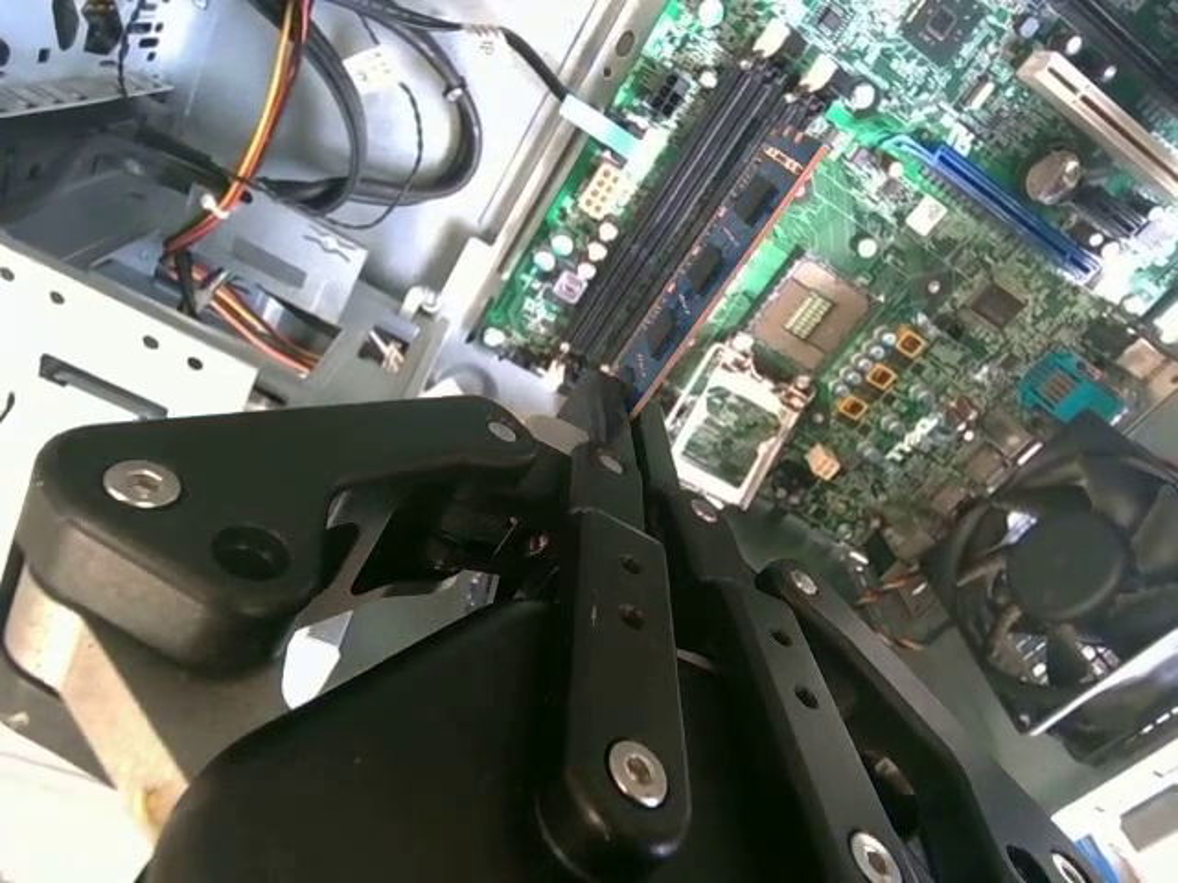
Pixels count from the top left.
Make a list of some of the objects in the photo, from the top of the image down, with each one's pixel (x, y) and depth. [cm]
1. white expansion slot: [1050, 74]; 25.3 cm
2. orange wire: [280, 83]; 22.3 cm
3. black RAM slot: [733, 120]; 26.8 cm
4. blue expansion slot: [943, 160]; 27.3 cm
5. green motherboard: [965, 265]; 30.2 cm
6. black cable: [184, 265]; 25.0 cm
7. blue expansion slot: [1062, 385]; 31.0 cm
8. black cooling fan: [1055, 580]; 26.0 cm

